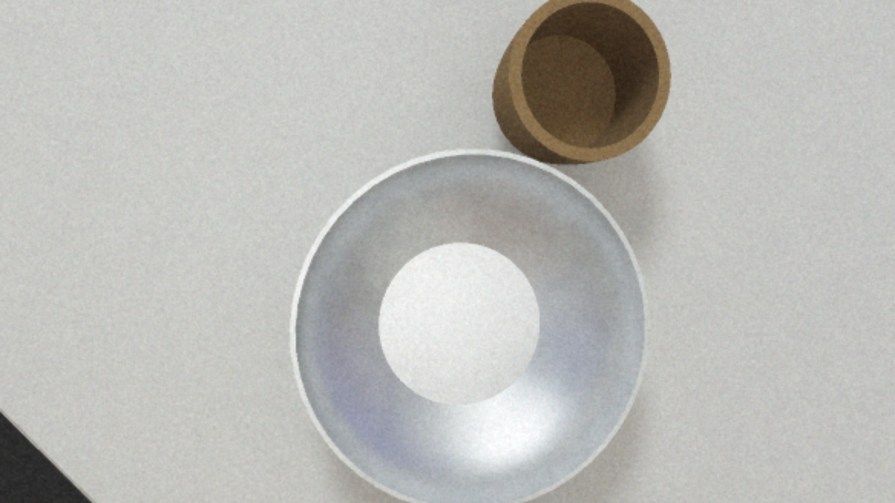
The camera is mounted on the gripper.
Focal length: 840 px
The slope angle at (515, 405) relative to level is 25°.
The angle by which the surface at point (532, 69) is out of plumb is 90°.
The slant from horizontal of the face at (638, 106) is 88°.
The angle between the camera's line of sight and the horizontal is 82°.
